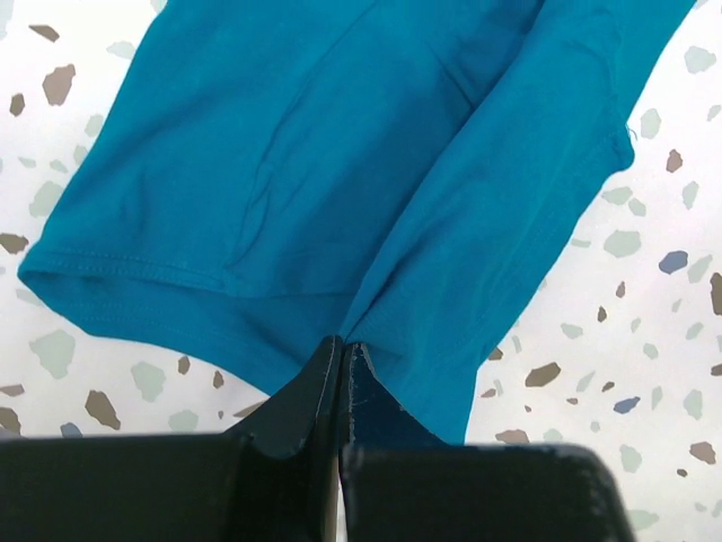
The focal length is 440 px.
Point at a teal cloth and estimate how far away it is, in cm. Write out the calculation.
Location: (372, 172)
Endpoints: (126, 78), (573, 227)
Span in pixels = sqrt((573 - 126)^2 + (227 - 78)^2) = 471 px
True span: about 22.4 cm
Depth = focal length * true span / span in pixels = 440 * 22.4 / 471 = 20.9 cm
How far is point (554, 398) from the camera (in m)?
0.253
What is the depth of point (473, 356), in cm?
22.8
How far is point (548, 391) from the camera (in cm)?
25.2
